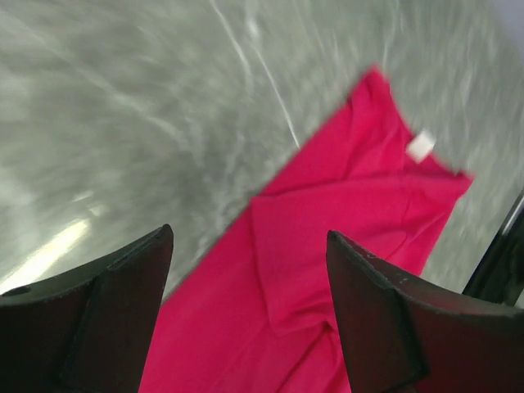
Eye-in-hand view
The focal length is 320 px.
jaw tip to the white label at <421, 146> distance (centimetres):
33.9
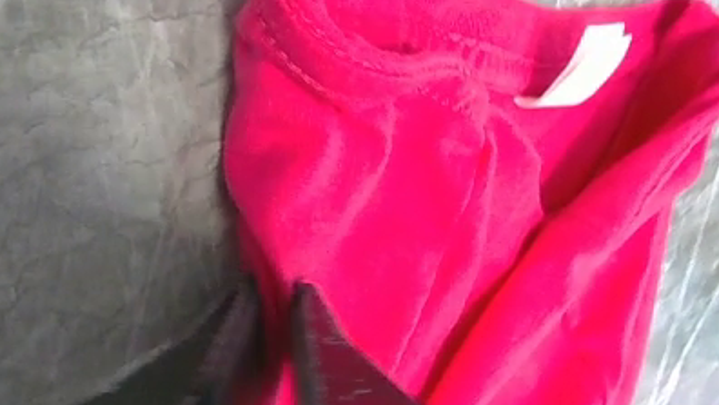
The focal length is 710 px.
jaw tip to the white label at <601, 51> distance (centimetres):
12.0
